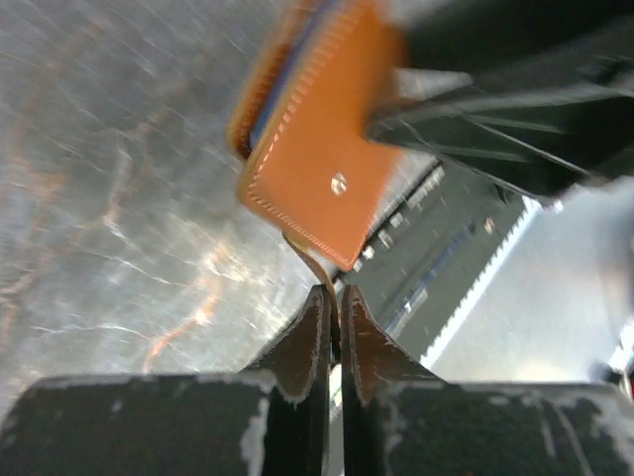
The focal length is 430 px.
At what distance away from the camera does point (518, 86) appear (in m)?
0.12

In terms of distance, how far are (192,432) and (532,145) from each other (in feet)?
0.49

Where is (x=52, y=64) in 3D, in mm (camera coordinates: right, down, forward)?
(-102, -67, 171)

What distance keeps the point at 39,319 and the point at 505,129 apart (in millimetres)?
195

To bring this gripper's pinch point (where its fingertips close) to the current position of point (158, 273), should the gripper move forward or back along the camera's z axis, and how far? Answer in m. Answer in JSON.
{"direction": "forward", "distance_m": 0.058}

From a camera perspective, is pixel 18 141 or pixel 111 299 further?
pixel 111 299

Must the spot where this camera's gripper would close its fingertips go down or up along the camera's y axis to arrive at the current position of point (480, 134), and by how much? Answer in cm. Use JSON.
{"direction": "up", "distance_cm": 5.6}

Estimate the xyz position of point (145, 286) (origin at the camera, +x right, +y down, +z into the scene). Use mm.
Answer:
(-80, 22, 204)

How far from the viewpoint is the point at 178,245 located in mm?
211

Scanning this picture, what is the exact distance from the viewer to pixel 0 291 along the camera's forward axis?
0.562 ft

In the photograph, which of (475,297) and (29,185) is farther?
(475,297)

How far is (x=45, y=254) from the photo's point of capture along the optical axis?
17.8cm

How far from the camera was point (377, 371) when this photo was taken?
76 millimetres

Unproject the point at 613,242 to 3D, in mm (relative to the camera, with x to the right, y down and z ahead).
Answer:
(417, 6, 574)

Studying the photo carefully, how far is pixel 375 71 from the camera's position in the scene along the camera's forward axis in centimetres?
15.4

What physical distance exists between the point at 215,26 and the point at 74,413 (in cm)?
21.0

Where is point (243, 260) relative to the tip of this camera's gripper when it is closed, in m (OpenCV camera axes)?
(-0.046, -0.007, 0.084)

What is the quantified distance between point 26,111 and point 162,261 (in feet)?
0.26

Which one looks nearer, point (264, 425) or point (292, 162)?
point (264, 425)

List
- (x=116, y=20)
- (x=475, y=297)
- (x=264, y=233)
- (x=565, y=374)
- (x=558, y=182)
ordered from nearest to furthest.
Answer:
(x=558, y=182)
(x=116, y=20)
(x=264, y=233)
(x=475, y=297)
(x=565, y=374)

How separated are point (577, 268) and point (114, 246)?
51.9 cm

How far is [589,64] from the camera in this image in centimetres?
11.1

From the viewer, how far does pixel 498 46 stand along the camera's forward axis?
16.0 centimetres

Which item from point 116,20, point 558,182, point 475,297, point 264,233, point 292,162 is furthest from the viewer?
point 475,297

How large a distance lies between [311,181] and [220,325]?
0.404ft

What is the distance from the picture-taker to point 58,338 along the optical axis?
0.19m

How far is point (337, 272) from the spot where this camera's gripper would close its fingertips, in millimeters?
128
